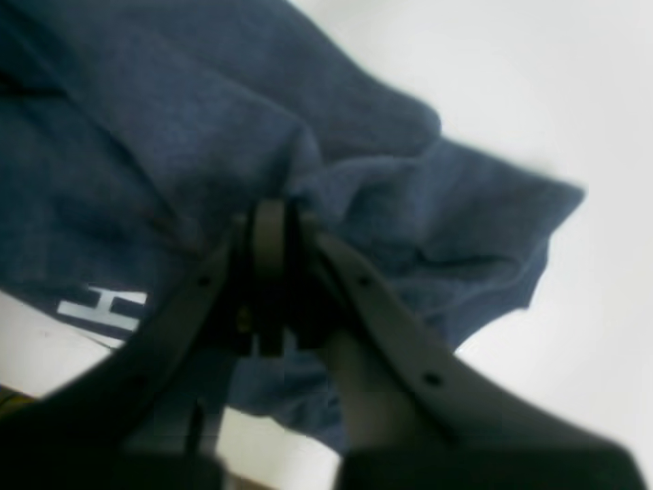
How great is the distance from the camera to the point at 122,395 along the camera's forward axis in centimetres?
5.2

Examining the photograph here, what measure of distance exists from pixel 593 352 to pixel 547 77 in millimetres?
159

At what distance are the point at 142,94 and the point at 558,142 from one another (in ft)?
0.680

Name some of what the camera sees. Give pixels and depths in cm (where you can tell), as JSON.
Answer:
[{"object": "lettering", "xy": [104, 307], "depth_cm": 15.0}, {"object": "T-shirt", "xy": [121, 137]}]

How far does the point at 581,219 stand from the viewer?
22.1 cm

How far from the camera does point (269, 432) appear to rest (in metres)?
0.214

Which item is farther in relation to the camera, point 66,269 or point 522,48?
point 522,48

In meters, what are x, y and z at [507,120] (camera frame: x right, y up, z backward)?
(0.094, 0.066, -0.208)

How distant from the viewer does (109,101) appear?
12.6 centimetres

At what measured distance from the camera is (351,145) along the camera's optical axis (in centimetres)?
15.1

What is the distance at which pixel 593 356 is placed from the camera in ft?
0.777

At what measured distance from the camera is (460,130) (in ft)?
0.670

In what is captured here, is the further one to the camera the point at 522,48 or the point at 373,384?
the point at 522,48

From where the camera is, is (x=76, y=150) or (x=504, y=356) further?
(x=504, y=356)

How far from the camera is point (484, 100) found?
205mm

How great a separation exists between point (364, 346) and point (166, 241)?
104 millimetres

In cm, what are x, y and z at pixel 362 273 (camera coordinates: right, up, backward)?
(0.8, -0.7, -8.8)

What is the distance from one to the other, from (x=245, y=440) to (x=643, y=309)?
245 millimetres
